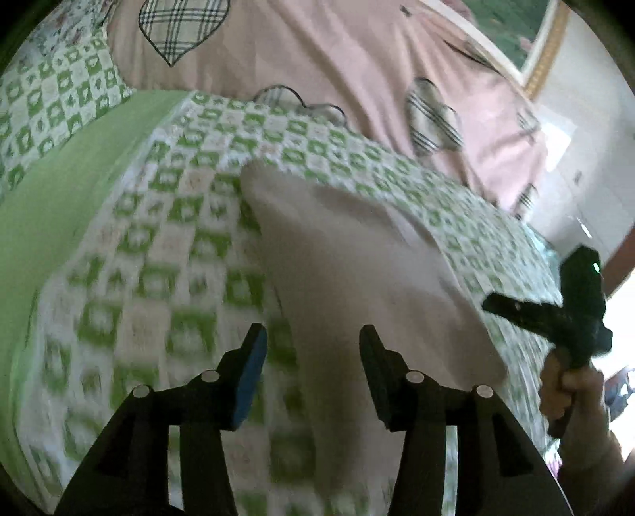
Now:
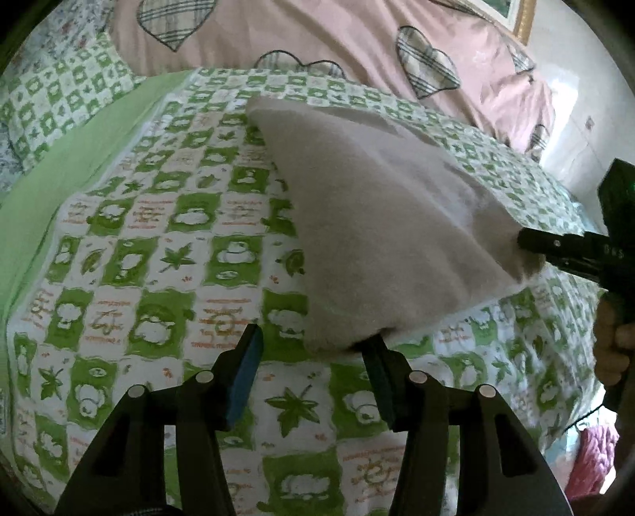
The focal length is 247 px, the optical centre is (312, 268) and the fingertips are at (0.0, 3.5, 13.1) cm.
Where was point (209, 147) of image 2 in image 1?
[198, 226]
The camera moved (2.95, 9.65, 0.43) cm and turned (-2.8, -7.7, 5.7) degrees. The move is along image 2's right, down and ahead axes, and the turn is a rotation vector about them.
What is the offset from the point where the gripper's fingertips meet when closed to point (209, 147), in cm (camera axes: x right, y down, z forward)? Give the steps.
In image 1: (198, 226)
Lens distortion: too large to triangulate
Depth by eye: about 24.2 cm
Right of the camera: about -11.9 cm
Down from the camera: about -14.0 cm
Offset = (right, down, depth) - fingertips = (-11.9, -14.0, 24.2) - (0.0, 3.5, 13.1) = (-11.9, -17.5, 11.1) cm
Is that point where the fingertips would close? no
